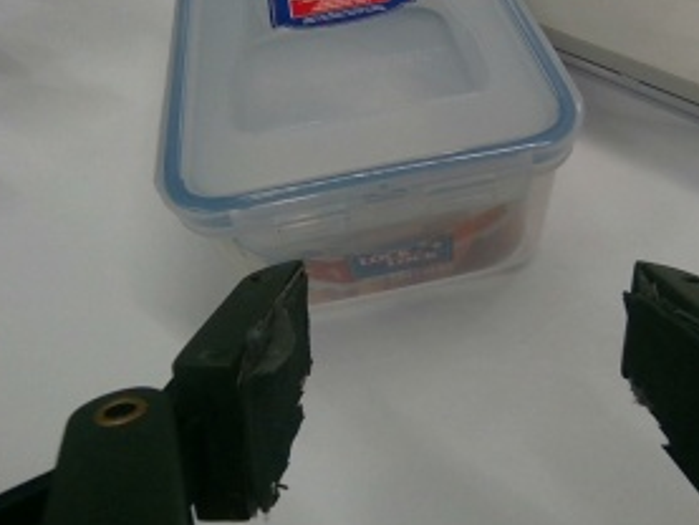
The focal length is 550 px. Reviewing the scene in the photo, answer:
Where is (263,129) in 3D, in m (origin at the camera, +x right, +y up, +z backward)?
(-0.026, 0.041, -0.176)

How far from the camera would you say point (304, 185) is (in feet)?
0.530

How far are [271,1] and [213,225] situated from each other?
3.98 inches

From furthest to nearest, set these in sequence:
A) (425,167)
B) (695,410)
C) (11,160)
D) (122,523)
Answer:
(11,160) → (425,167) → (695,410) → (122,523)

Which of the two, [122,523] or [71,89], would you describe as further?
[71,89]

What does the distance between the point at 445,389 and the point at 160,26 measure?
0.285 m

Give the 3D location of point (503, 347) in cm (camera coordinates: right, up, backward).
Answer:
(5.5, -3.0, -19.1)

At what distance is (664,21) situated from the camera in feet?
0.832

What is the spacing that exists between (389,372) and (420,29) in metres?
0.122

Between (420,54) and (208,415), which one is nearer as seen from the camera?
(208,415)

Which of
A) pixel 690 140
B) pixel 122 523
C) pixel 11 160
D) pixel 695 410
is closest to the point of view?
pixel 122 523

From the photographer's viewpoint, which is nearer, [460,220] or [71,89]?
[460,220]

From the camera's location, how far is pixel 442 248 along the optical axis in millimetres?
192

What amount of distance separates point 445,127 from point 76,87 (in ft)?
0.797

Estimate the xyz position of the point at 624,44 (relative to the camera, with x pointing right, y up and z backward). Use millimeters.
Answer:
(132, 105, -249)

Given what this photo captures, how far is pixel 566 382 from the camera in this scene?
0.180 metres

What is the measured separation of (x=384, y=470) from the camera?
0.175m

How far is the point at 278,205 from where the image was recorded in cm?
16.1

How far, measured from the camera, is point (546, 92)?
16.5 cm

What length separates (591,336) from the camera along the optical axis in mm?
187

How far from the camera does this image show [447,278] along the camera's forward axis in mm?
210

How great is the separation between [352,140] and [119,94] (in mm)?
197

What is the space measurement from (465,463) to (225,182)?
0.373 ft
